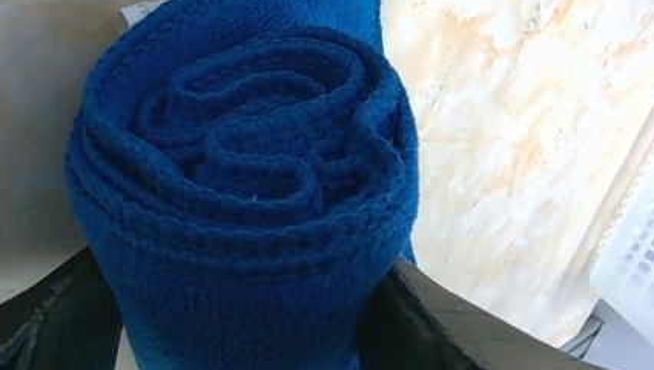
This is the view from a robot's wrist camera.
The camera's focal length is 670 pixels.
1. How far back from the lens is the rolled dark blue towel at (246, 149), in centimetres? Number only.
11.6
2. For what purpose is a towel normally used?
A towel is normally used for drying or wiping people, objects or surfaces.
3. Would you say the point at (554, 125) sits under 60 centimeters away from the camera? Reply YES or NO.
YES
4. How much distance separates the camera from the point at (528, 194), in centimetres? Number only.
35.8
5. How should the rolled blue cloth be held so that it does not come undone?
Grip it firmly around its sides.
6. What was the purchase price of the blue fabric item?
The purchase price cannot be determined from the photo.
